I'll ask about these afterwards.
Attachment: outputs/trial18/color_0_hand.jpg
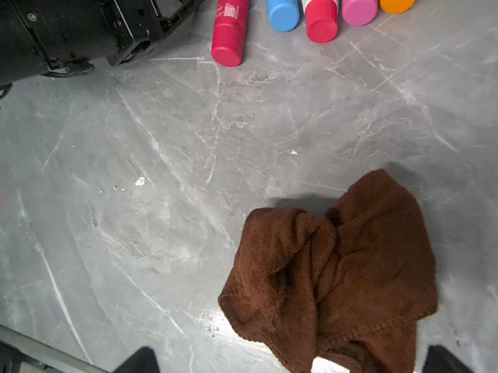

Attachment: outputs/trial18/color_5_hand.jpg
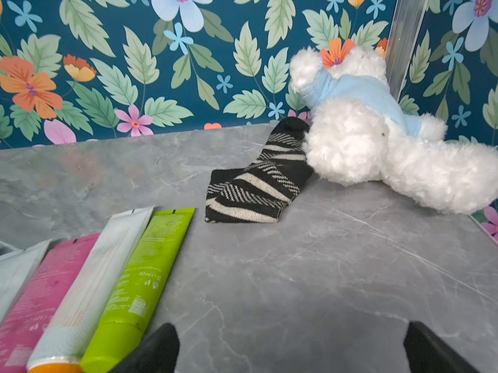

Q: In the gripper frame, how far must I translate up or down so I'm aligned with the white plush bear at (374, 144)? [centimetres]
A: up by 4.1
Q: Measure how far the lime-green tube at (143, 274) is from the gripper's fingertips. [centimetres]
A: 15.4
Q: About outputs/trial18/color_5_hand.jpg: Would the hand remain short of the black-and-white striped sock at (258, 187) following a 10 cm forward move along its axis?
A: yes
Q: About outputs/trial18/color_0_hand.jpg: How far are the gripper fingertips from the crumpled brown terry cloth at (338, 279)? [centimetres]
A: 11.9
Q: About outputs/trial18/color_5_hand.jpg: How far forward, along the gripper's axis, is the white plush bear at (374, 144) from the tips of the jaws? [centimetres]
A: 13.7
